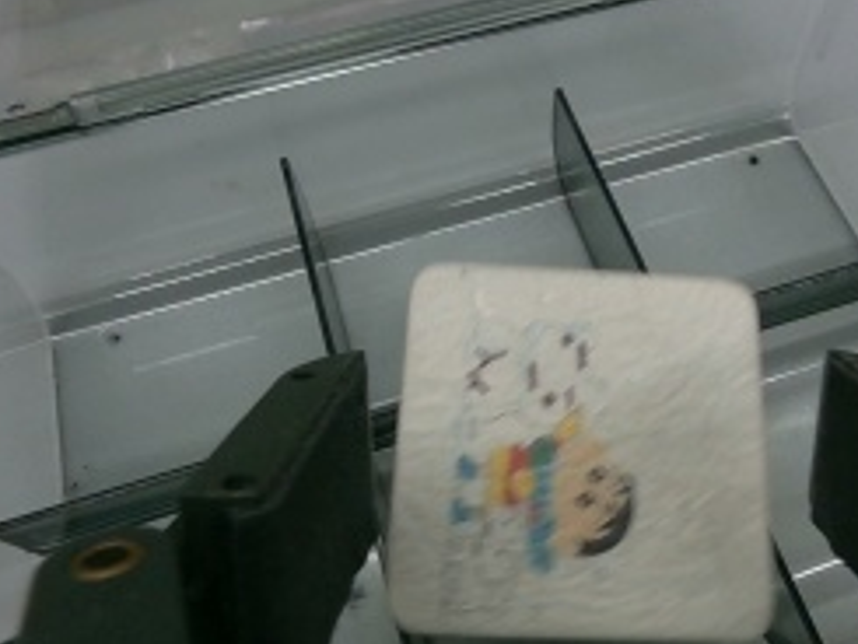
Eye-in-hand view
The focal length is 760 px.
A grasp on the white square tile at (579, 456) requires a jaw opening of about 2 inches.
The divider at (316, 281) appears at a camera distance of 6 inches.
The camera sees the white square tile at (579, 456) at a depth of 4 inches.
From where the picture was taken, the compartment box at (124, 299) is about 7 inches away.
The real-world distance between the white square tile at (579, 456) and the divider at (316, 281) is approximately 3 inches.
